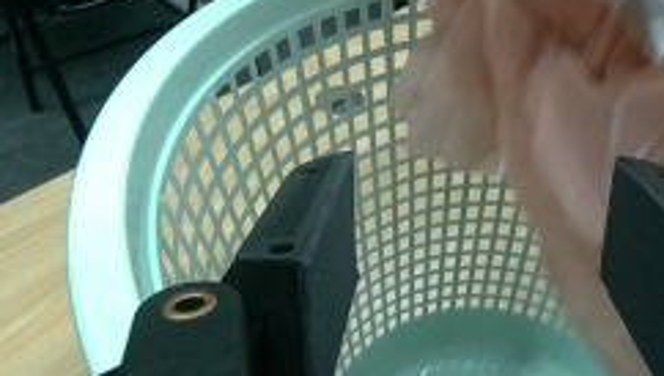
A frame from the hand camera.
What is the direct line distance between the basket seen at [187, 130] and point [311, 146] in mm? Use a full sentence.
distance from the basket seen at [187, 130] to point [311, 146] is roughly 64 millimeters

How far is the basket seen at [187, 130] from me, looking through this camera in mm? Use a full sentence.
From the lens, the basket seen at [187, 130] is about 176 millimeters away.

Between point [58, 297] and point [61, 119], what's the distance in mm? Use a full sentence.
Point [58, 297] and point [61, 119] sit about 1238 millimeters from each other.

